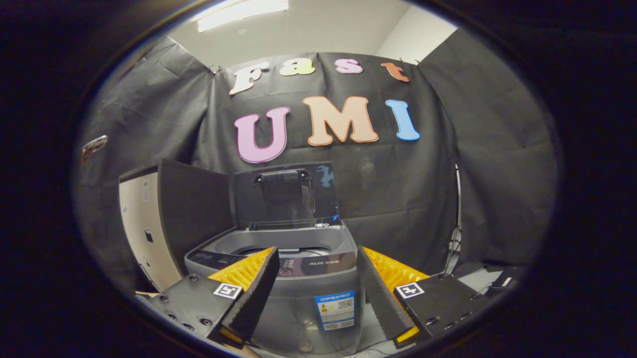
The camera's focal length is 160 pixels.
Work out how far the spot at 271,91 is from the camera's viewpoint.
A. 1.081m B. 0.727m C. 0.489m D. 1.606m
B

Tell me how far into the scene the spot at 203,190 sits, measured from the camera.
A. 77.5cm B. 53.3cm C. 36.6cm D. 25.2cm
C

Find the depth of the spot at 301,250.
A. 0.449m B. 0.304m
A

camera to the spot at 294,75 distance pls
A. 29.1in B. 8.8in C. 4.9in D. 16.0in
A

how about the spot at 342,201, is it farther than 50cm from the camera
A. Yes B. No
A

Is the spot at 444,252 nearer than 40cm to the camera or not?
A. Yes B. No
B

